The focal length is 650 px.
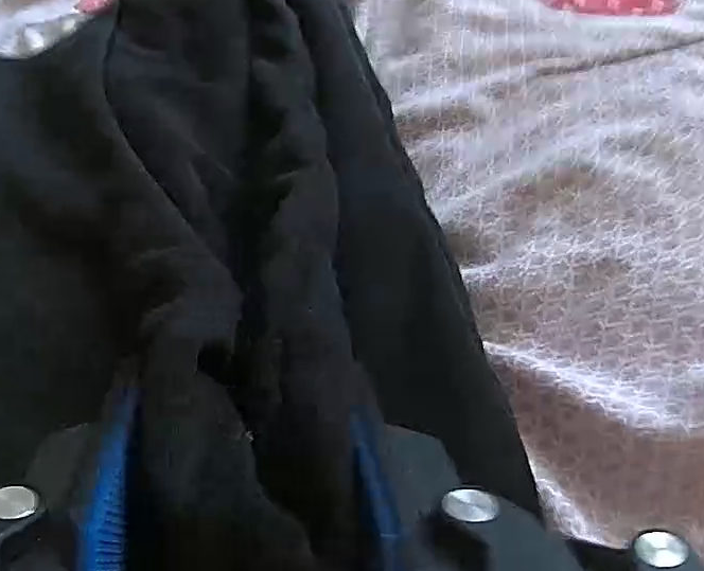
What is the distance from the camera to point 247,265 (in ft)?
0.438

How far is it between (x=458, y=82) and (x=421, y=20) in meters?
0.041

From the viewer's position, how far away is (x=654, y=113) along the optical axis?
0.504ft

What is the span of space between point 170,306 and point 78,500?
47mm

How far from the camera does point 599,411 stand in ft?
0.373

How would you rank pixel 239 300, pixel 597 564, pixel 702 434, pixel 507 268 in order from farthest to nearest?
pixel 507 268 → pixel 239 300 → pixel 702 434 → pixel 597 564

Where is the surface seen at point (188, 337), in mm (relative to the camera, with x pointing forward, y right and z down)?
(113, -29, 9)

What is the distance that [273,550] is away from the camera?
0.327 ft

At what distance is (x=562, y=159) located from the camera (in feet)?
0.522

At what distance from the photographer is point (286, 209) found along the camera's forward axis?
13.7cm

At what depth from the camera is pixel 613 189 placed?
14.6 cm

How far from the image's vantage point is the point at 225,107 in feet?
0.556

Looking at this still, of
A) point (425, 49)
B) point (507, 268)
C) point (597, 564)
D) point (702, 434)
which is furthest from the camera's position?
point (425, 49)

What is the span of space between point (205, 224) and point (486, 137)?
0.085 metres

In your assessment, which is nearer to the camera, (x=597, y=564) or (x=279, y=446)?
(x=597, y=564)

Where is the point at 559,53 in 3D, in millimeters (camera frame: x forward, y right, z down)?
(187, 67, -70)

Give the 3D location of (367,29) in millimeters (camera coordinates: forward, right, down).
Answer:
(234, 8, -96)

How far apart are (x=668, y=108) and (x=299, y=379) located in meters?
0.118

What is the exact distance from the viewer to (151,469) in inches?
3.88

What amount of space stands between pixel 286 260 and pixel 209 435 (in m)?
0.040

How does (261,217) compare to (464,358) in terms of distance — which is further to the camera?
(261,217)

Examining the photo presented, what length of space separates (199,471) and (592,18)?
181 mm

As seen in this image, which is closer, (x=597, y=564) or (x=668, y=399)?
(x=597, y=564)
